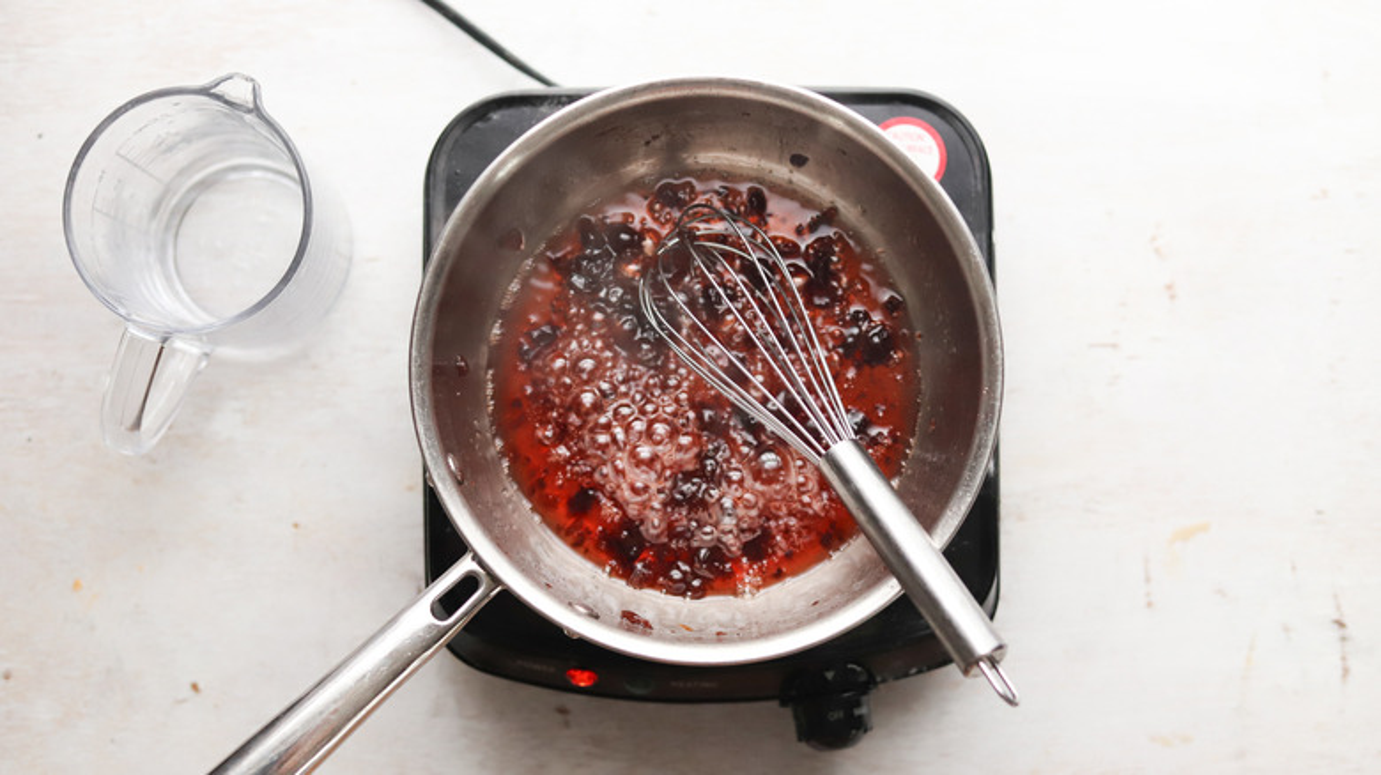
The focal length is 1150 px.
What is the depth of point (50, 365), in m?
0.511
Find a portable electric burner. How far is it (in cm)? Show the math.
Position in the image: (795, 675)
Opposite edges: (732, 696), (822, 91)
Span in the image = sqrt((822 - 732)^2 + (696 - 91)^2) = 612 px
True span: about 24.3 cm
Distance = focal length * true span / span in the image = 1150 * 24.3 / 612 = 45.7 cm
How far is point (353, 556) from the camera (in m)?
0.500
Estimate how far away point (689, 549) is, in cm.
44.9
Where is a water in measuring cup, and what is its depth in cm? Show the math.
Position in the image: (231, 237)
Opposite edges: (186, 312), (278, 167)
Span in the image = sqrt((278 - 186)^2 + (312 - 167)^2) = 172 px
True span: about 7.6 cm
Distance = focal length * true span / span in the image = 1150 * 7.6 / 172 = 50.8 cm
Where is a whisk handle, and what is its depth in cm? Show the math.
Position in the image: (918, 563)
Opposite edges: (833, 446), (1015, 703)
Span in the image = sqrt((1015 - 833)^2 + (703 - 446)^2) = 315 px
True span: about 9.5 cm
Distance = focal length * true span / span in the image = 1150 * 9.5 / 315 = 34.7 cm
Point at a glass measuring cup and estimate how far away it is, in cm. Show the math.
Position in the image: (197, 243)
Opposite edges: (147, 448), (229, 76)
Span in the image = sqrt((229 - 147)^2 + (448 - 76)^2) = 381 px
True span: about 16.3 cm
Distance = focal length * true span / span in the image = 1150 * 16.3 / 381 = 49.2 cm
